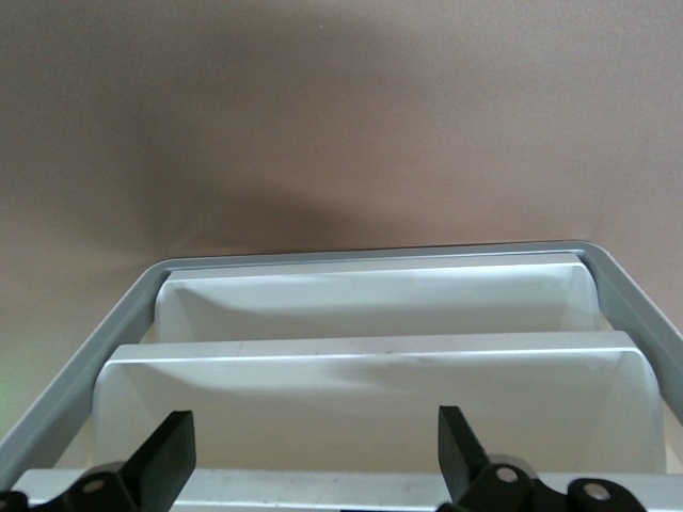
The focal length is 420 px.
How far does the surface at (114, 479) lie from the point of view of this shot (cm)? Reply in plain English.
It's 10.6 centimetres away.
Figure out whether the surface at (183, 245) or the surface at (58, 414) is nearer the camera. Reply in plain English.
The surface at (58, 414) sits closer.
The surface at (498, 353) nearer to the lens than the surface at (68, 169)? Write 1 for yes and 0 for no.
1
